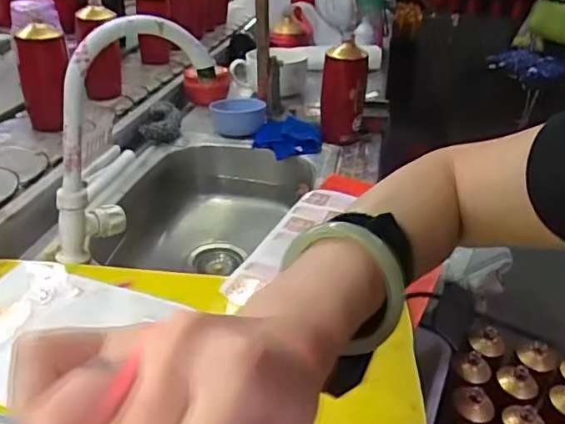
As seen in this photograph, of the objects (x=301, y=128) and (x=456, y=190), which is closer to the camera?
(x=456, y=190)

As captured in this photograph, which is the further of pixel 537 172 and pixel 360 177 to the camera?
pixel 360 177

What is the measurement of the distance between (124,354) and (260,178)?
0.858 m

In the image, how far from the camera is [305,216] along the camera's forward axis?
75.4 centimetres

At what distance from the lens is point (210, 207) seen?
0.993 m

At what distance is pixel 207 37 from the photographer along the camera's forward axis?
1719mm

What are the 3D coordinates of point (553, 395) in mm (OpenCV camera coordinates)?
(539, 364, 1068)

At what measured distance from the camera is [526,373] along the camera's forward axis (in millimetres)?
1080

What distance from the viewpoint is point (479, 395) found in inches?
40.99

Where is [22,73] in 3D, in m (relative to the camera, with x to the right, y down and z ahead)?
(-0.450, -0.241, 0.907)

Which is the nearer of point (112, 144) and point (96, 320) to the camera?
point (96, 320)

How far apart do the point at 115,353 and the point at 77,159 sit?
0.497m

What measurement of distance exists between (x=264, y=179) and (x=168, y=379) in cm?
86.6

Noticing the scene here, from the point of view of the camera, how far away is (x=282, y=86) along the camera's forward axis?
1.208 m

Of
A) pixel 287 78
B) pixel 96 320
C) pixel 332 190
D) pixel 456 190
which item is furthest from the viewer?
pixel 287 78

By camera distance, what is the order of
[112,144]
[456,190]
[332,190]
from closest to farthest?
[456,190] → [332,190] → [112,144]

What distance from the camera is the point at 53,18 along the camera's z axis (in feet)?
3.507

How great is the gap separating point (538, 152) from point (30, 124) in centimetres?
89.6

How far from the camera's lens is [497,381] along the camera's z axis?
1.087 meters

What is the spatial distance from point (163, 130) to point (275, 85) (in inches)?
11.31

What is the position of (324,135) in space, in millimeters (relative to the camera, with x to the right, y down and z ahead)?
(89, -163, 1124)

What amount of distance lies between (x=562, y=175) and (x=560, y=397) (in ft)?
3.115

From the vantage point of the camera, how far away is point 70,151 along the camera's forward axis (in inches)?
24.04
